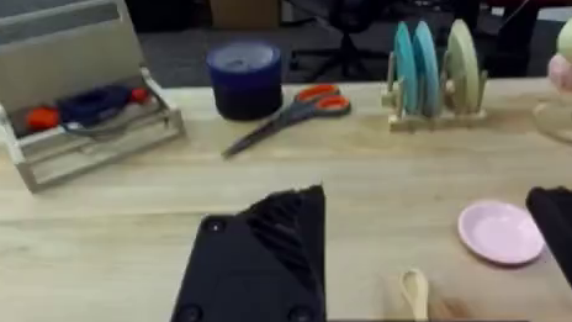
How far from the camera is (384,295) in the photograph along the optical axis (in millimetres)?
380

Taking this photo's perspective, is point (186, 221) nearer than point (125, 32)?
Yes

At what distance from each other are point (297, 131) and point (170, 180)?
6.64 inches

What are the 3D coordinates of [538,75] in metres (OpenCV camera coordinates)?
(1.348, -0.455, 2.295)

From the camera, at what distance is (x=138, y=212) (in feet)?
1.58

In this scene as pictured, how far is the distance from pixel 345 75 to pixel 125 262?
2184 millimetres

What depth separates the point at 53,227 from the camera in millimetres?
471

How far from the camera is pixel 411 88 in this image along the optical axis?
52.3 cm

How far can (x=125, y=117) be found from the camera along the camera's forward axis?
55.9 cm

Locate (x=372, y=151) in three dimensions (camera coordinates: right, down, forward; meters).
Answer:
(0.106, -0.012, 0.538)

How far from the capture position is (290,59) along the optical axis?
2738 mm

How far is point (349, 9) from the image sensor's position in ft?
6.71

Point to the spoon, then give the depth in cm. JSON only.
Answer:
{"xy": [414, 295], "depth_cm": 37.8}

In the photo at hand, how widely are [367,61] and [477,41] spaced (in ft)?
2.38

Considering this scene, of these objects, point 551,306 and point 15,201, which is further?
point 15,201

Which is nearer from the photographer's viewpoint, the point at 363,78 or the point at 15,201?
the point at 15,201

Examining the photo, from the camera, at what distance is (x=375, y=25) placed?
121.19 inches

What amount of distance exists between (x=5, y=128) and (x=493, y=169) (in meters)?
0.56
